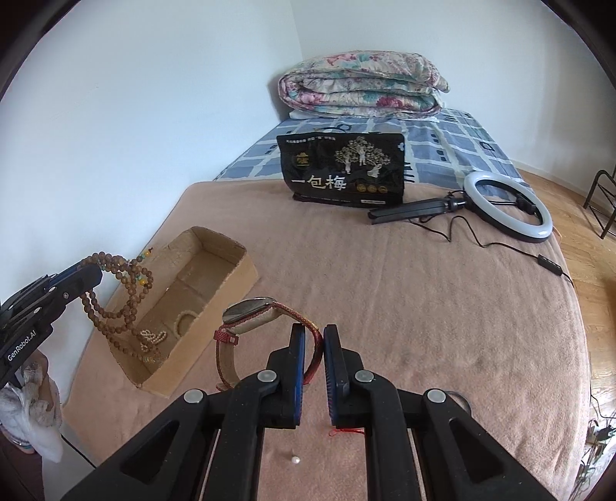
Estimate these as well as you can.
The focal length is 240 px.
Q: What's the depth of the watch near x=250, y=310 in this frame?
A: Its depth is about 12.2 cm.
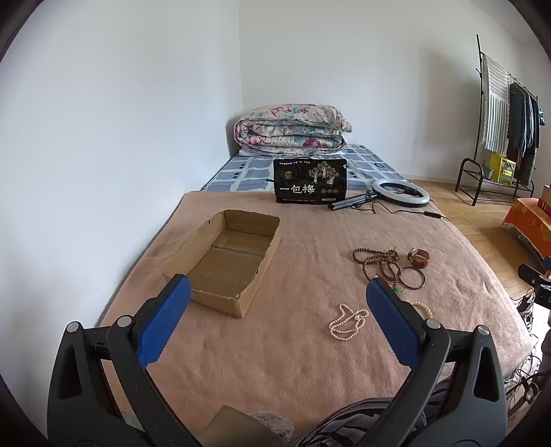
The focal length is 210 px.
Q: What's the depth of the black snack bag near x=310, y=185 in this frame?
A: Its depth is about 67.8 cm.
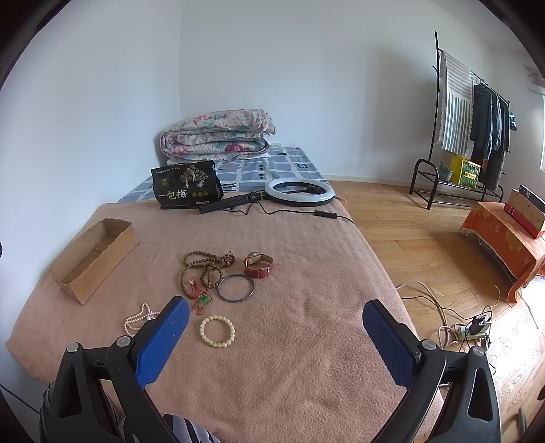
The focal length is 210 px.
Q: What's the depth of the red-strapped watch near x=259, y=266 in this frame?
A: Its depth is about 43.5 cm.
